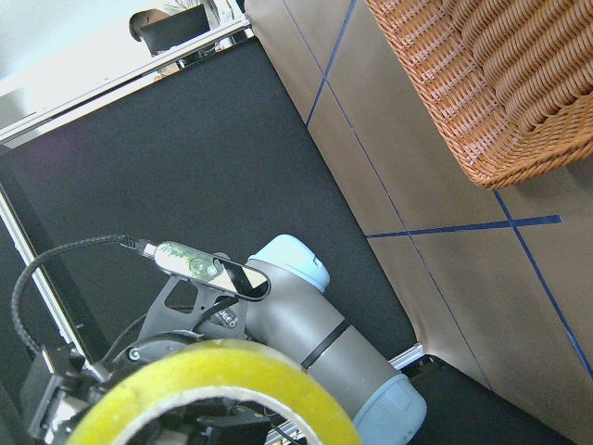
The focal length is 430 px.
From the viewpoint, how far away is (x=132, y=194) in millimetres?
1357

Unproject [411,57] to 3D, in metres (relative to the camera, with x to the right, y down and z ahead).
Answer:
(0.129, -0.184, 0.483)

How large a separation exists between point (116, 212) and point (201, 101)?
446mm

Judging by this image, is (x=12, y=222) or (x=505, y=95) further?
(x=12, y=222)

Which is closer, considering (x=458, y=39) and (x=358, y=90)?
(x=458, y=39)

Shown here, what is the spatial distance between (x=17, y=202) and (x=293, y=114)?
0.908m

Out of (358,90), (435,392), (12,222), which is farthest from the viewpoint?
(12,222)

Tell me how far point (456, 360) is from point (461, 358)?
67 millimetres

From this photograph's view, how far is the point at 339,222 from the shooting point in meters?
1.387

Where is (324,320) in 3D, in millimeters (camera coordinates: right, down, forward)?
(27, 100, 432)

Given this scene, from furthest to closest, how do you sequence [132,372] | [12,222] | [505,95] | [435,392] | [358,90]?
[12,222] > [435,392] > [358,90] > [505,95] > [132,372]

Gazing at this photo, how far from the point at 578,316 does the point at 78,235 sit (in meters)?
1.309

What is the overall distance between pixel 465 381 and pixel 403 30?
879mm

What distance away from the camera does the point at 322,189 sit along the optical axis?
139.0cm

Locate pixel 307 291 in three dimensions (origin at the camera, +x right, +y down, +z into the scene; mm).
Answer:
(10, 73, 445)

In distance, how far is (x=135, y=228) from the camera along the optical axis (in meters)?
1.350

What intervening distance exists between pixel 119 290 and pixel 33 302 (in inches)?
9.57

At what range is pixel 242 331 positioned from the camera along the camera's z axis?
35.7cm

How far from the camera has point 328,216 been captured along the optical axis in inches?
54.58

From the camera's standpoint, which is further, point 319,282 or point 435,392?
point 435,392

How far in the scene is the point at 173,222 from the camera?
136.0 centimetres

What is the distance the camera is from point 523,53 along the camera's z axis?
1.304ft

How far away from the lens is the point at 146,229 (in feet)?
4.435
